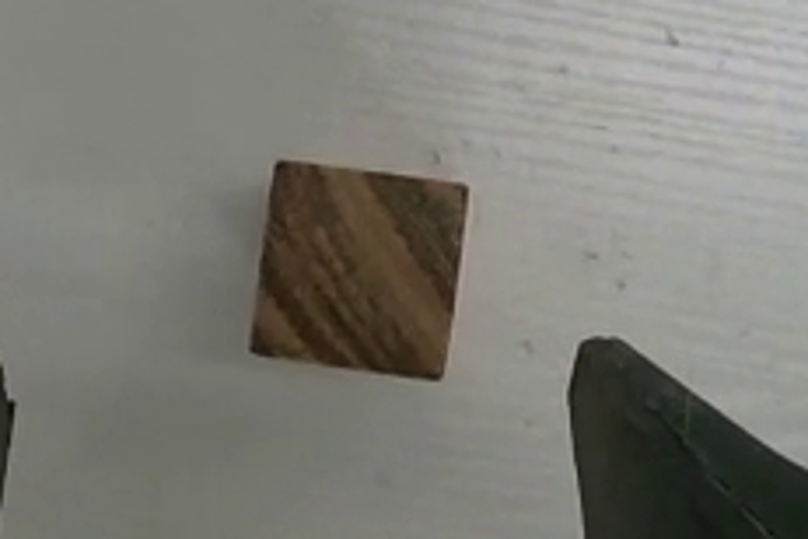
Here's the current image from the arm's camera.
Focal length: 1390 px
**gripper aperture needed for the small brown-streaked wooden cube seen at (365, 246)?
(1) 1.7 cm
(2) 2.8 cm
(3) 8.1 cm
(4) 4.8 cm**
(2) 2.8 cm

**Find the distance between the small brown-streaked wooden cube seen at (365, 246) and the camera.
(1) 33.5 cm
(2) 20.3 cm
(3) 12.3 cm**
(2) 20.3 cm

